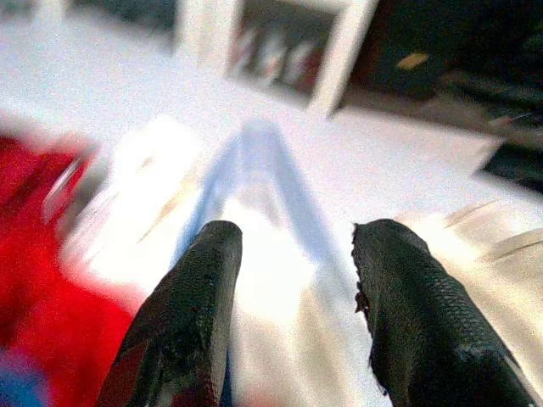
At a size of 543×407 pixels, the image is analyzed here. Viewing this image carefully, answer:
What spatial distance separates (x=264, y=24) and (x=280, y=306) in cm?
83.5

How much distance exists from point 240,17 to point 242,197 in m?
0.694

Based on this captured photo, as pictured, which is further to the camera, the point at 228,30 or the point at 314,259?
the point at 228,30

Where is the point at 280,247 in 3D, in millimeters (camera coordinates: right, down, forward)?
(9, 41, 303)

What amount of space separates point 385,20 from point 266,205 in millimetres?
786

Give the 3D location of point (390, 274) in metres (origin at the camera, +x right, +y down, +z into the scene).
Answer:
(0.027, 0.017, 0.077)

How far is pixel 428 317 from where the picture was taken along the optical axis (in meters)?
0.061

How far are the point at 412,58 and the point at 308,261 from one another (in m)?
0.874

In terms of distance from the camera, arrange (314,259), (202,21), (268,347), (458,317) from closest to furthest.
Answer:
(458,317) → (268,347) → (314,259) → (202,21)

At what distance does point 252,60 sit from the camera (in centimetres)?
93.6

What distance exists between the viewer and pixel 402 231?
87 mm

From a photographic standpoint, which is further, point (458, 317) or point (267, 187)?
point (267, 187)

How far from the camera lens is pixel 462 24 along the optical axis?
0.893 m

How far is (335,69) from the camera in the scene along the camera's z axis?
0.912m

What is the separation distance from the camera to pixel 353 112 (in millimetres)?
1001

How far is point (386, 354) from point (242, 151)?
352mm

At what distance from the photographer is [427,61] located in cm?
96.0

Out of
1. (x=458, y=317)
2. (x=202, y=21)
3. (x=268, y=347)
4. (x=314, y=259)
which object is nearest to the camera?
(x=458, y=317)

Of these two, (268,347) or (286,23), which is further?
(286,23)

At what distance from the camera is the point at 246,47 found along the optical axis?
91.7 cm

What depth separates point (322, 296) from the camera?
26.9 centimetres

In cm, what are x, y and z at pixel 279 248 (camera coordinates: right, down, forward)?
(0.8, 4.2, 30.0)
